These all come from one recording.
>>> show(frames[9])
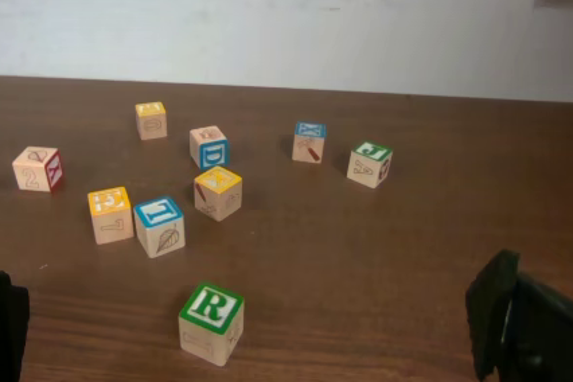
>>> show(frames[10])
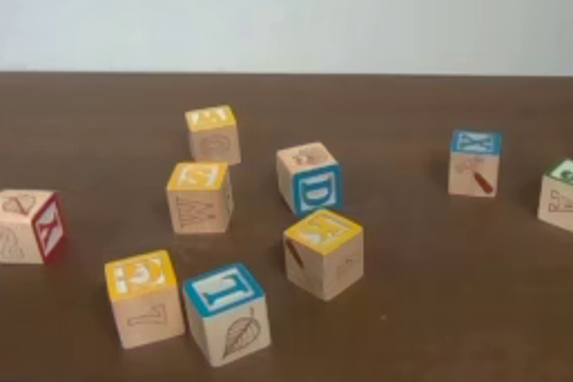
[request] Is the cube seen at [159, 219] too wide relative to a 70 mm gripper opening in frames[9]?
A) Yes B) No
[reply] B
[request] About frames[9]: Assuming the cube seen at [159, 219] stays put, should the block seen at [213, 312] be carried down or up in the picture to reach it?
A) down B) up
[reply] B
